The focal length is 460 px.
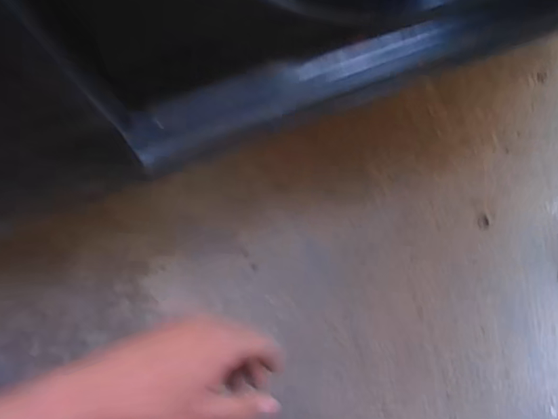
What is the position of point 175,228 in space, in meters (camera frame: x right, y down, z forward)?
(-0.172, 0.036, 0.862)

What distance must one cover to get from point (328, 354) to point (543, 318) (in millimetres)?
365

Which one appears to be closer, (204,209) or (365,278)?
(365,278)

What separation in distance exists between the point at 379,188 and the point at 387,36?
32.7 centimetres

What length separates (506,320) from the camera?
702 millimetres

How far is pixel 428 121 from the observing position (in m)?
0.865

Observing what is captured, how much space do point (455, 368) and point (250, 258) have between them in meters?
0.388

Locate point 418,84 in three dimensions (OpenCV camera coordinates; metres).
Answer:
(0.277, -0.244, 0.885)

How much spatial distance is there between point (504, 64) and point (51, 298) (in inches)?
37.16

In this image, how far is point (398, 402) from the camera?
0.677 metres

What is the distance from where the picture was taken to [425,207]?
802 millimetres

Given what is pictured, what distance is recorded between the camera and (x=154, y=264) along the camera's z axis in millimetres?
854

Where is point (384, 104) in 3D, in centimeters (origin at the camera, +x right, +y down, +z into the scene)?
(20.6, -20.1, 87.9)

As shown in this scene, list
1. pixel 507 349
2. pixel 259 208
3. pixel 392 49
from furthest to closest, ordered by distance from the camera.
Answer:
pixel 259 208
pixel 507 349
pixel 392 49

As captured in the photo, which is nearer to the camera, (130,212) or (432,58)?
(432,58)

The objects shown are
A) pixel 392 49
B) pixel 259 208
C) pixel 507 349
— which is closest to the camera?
pixel 392 49

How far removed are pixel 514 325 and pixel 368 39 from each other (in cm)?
50.6

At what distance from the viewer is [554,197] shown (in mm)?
777

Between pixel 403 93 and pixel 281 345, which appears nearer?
pixel 281 345

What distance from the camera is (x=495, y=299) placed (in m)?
0.717

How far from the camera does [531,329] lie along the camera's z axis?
0.689m

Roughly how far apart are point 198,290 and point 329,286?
0.227 metres

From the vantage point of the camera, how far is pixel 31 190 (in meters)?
0.513
